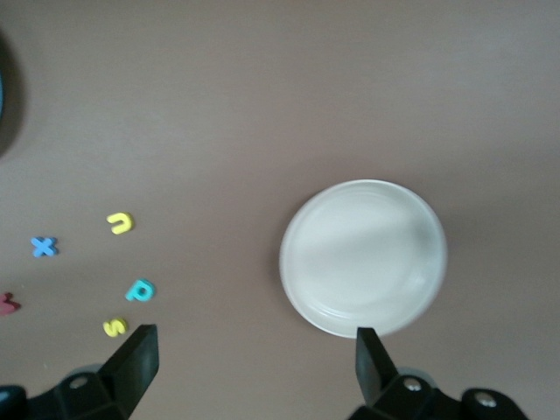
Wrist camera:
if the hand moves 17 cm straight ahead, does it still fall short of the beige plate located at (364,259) yes
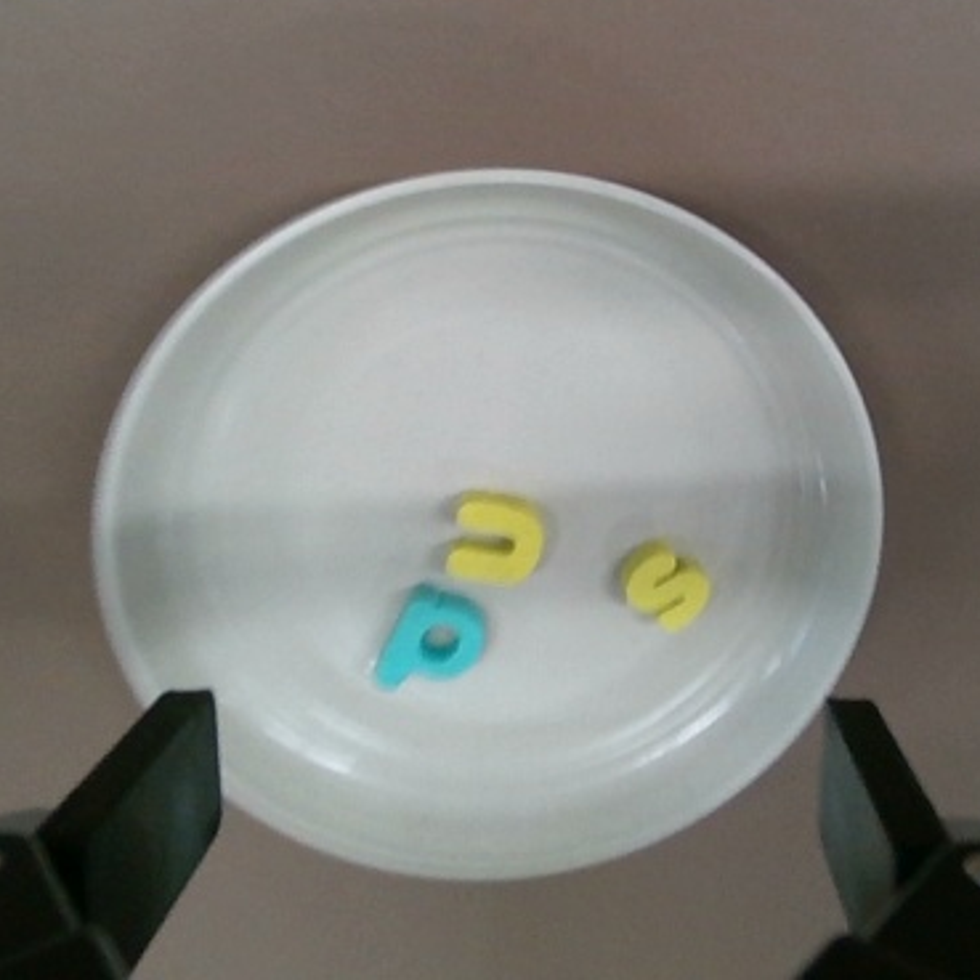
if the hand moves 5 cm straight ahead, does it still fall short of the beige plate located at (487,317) yes
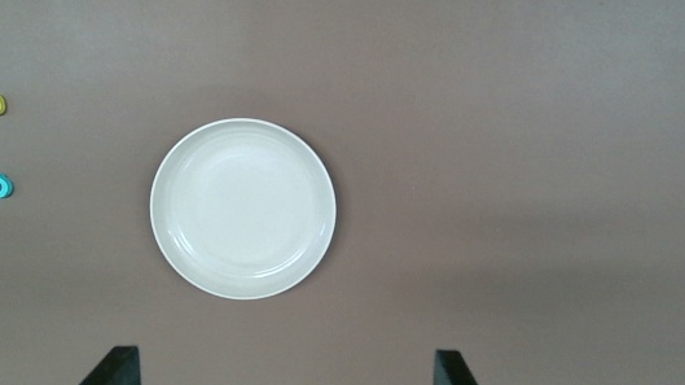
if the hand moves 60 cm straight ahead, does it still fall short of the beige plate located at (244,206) no
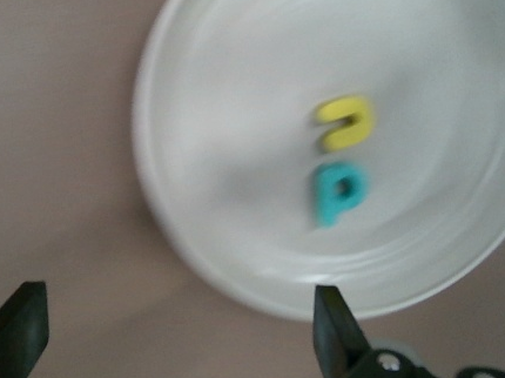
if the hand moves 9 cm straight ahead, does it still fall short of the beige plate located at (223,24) no
